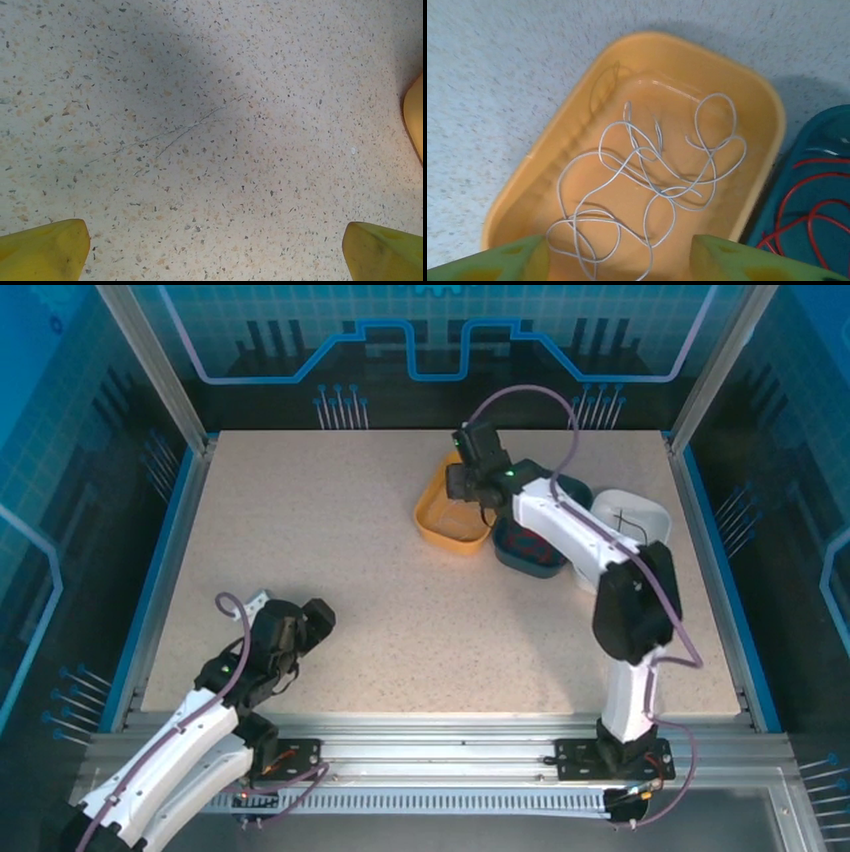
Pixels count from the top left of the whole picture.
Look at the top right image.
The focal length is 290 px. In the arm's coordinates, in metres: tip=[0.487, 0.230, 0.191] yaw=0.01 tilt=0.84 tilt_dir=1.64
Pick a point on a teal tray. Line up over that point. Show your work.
Teal tray: pixel (828, 129)
Going straight down, the gripper lands at: (632, 254)
Offset right in the picture ≈ 0.168 m
Offset up in the picture ≈ 0.095 m
Picture right, in the arm's axes = (cos(yaw), sin(yaw)) = (cos(0.01), sin(0.01)) = (1.000, 0.010)
Picture up, in the arm's axes = (-sin(yaw), cos(yaw)) = (-0.010, 1.000)
Move = offset right × picture right + offset up × picture up = 0.168 × (1.000, 0.010) + 0.095 × (-0.010, 1.000) = (0.167, 0.097) m
Target = tip + move = (0.487, 0.230) + (0.167, 0.097) = (0.654, 0.327) m
Length of the move = √(0.167² + 0.097²) = 0.193 m
Already lined up (within 0.02 m)? 0.193 ≥ 0.02, so no
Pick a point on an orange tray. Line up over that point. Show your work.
Orange tray: pixel (551, 156)
Going straight down, the gripper lands at: (632, 254)
Offset right in the picture ≈ -0.066 m
Offset up in the picture ≈ 0.080 m
Picture right, in the arm's axes = (cos(yaw), sin(yaw)) = (cos(0.01), sin(0.01)) = (1.000, 0.010)
Picture up, in the arm's axes = (-sin(yaw), cos(yaw)) = (-0.010, 1.000)
Move = offset right × picture right + offset up × picture up = -0.066 × (1.000, 0.010) + 0.080 × (-0.010, 1.000) = (-0.067, 0.079) m
Target = tip + move = (0.487, 0.230) + (-0.067, 0.079) = (0.420, 0.309) m
Length of the move = √((-0.067)² + 0.079²) = 0.104 m
Already lined up (within 0.02 m)? 0.104 ≥ 0.02, so no
